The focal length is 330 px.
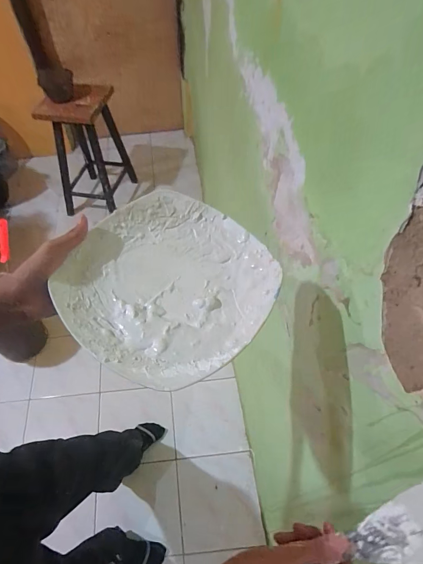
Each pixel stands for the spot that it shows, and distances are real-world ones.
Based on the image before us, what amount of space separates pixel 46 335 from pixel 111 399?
441mm

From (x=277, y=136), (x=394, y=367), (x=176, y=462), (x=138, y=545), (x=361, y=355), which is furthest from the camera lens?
(x=176, y=462)

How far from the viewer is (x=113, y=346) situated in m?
0.346

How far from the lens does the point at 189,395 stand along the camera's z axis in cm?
130.8

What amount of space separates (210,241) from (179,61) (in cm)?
208.1

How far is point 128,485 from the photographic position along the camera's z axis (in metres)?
1.089

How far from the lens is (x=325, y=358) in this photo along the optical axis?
48.8 centimetres

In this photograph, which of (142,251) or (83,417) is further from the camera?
(83,417)

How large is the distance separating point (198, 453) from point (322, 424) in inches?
32.01

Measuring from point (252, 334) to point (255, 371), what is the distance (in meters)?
1.033

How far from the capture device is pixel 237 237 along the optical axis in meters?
0.432

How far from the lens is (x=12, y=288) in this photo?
360 mm

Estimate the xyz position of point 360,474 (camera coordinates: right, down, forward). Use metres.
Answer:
(0.189, 0.246, 0.410)

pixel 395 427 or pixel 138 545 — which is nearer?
pixel 395 427

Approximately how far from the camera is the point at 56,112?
1.560m

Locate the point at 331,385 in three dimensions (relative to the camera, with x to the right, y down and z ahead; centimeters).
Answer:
(17.2, 15.3, 48.4)

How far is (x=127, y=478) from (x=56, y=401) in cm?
44.4

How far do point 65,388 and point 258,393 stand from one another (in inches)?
31.72

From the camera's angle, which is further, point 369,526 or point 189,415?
point 189,415

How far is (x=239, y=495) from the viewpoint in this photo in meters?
1.076

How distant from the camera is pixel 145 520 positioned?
1014 mm

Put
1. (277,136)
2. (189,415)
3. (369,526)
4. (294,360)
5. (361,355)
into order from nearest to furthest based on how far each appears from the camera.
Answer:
(369,526), (361,355), (294,360), (277,136), (189,415)

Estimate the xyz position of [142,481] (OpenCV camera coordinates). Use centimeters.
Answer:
(-25.0, 73.2, 110.5)
